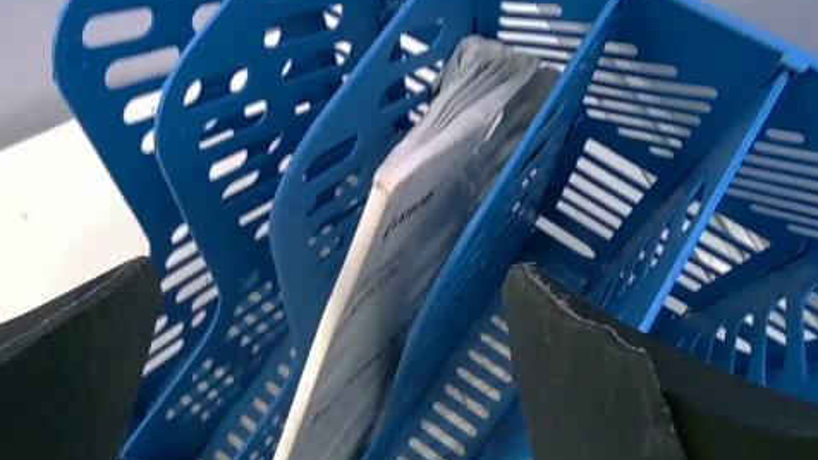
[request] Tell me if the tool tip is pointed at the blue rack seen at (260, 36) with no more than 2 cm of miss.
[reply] nope
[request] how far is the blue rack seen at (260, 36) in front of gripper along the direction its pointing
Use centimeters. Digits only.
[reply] 12.1
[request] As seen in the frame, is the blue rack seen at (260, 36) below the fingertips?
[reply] nope
